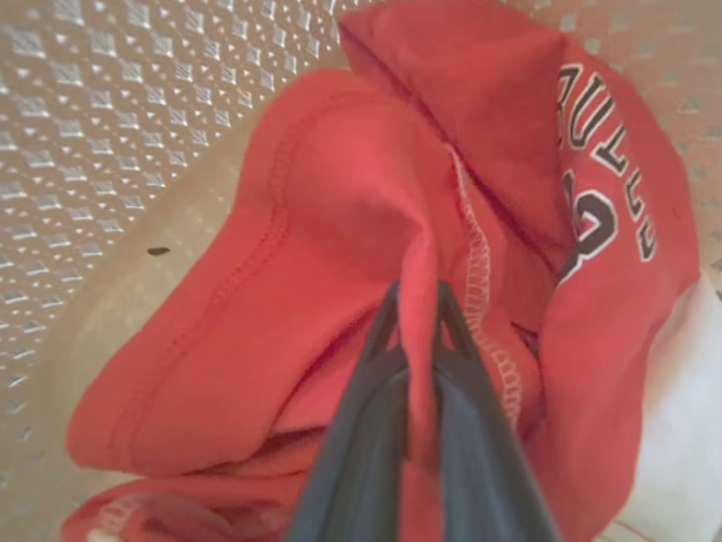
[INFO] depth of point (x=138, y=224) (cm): 19.6
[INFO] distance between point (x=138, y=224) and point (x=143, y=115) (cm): 5.7
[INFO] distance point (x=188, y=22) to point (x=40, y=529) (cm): 19.1
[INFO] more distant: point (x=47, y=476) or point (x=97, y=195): point (x=47, y=476)
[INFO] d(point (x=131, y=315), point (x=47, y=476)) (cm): 6.9
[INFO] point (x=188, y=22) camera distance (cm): 13.2
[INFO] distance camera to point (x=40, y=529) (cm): 18.9
